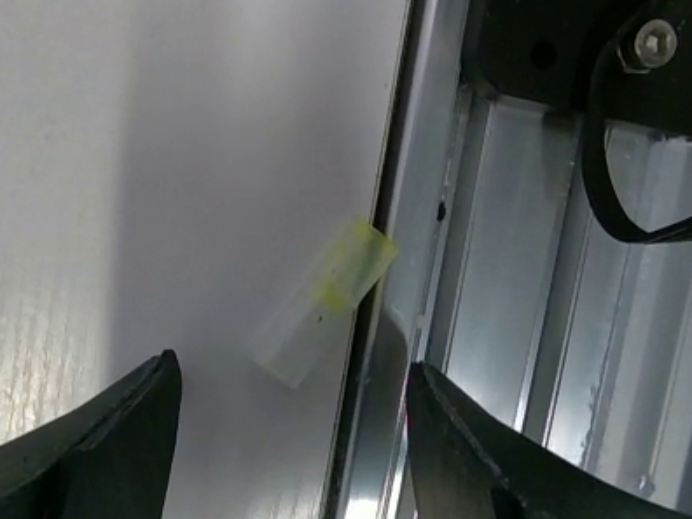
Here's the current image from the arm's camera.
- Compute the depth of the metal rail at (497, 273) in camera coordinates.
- The camera is 163mm from the metal rail at (497, 273).
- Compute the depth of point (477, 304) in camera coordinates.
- The camera is 162mm from point (477, 304).
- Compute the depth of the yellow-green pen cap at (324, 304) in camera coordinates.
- The camera is 156mm from the yellow-green pen cap at (324, 304).
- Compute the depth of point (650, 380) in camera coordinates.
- The camera is 172mm from point (650, 380).
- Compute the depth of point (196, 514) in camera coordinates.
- The camera is 155mm from point (196, 514).
